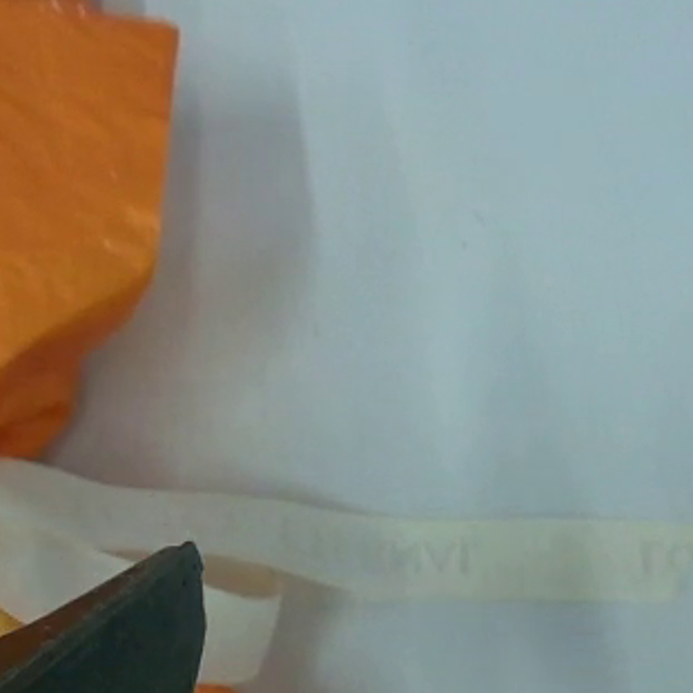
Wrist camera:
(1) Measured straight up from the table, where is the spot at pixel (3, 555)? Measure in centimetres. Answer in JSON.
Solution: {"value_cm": 4.3}
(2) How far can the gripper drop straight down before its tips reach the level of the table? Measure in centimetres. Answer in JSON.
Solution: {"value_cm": 12.5}
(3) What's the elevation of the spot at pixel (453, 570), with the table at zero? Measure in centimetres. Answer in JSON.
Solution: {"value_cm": 0.0}
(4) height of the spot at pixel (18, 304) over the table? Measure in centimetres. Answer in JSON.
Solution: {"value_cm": 7.4}
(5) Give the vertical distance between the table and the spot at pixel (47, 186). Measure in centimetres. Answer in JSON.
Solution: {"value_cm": 7.8}
